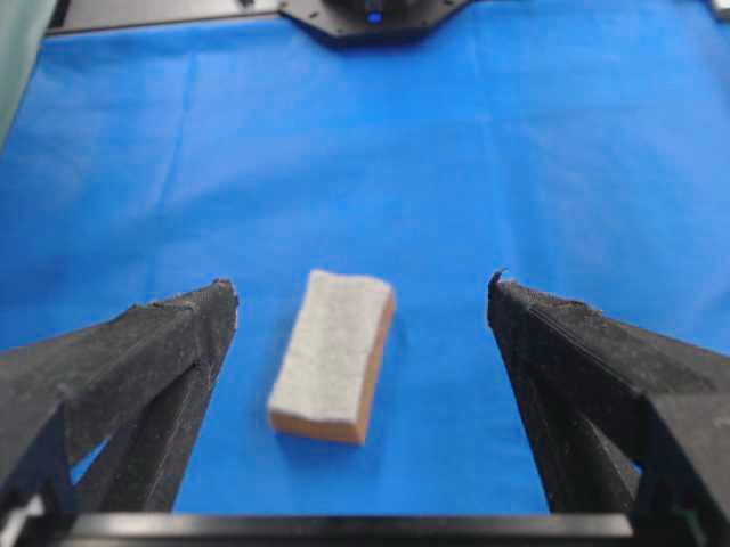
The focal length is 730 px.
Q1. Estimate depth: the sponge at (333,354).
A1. 44.9cm

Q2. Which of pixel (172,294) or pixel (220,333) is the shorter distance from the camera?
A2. Pixel (220,333)

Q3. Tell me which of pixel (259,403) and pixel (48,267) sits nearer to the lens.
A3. Pixel (259,403)

